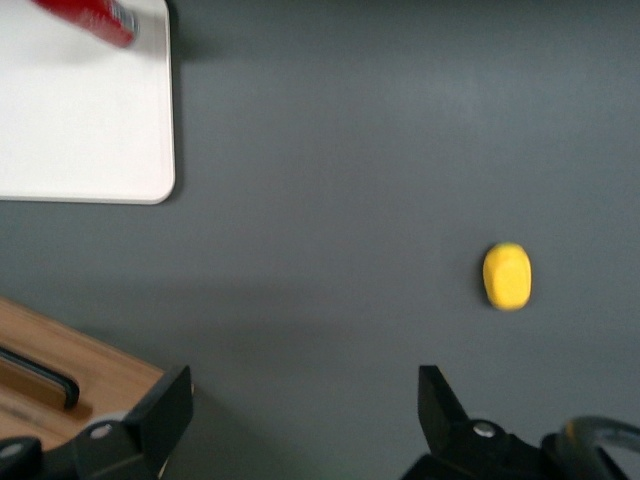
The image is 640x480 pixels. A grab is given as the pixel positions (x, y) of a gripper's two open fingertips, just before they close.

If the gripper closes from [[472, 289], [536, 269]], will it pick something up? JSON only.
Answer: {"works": true}

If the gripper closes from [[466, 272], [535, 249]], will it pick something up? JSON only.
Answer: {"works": true}

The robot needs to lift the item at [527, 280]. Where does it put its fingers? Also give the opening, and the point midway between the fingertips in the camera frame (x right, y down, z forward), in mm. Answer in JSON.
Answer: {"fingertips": [[471, 280], [534, 259]], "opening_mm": 82, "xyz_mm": [226, 38, 486]}

